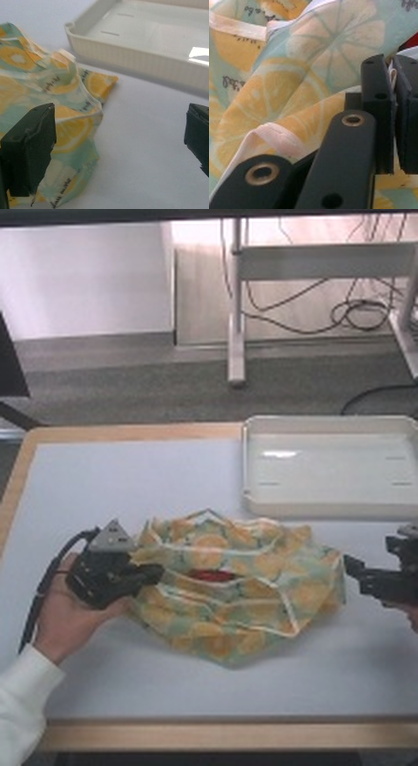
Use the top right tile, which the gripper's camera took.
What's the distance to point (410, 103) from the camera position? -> 7.9 centimeters.
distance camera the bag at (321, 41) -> 11.0 centimeters.
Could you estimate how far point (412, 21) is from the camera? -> 10.4 centimeters.
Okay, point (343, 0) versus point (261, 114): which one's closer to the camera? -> Point (343, 0).
